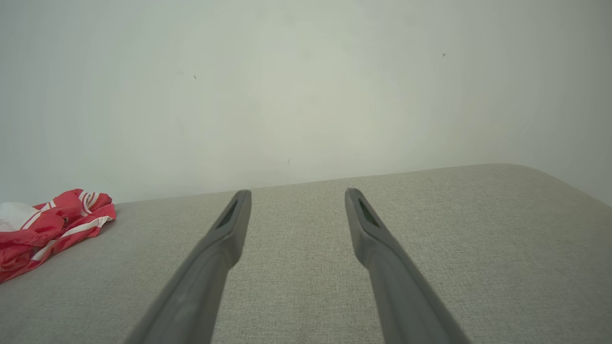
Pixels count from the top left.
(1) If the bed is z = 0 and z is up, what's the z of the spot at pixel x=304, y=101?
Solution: Its height is 0.121 m.
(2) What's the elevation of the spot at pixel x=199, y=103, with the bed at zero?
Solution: Its height is 0.151 m.
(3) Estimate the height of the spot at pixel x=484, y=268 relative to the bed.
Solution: Its height is 0.000 m.
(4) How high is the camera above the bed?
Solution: The camera is at 0.208 m.
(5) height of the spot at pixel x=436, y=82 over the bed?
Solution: Its height is 0.124 m.
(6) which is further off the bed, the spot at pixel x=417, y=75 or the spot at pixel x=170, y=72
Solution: It's the spot at pixel x=170, y=72.
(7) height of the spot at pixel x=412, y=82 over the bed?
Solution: Its height is 0.130 m.
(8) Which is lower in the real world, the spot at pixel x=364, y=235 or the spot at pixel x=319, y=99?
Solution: The spot at pixel x=319, y=99 is lower.
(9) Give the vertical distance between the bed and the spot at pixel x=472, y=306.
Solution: It's 0.000 m up.
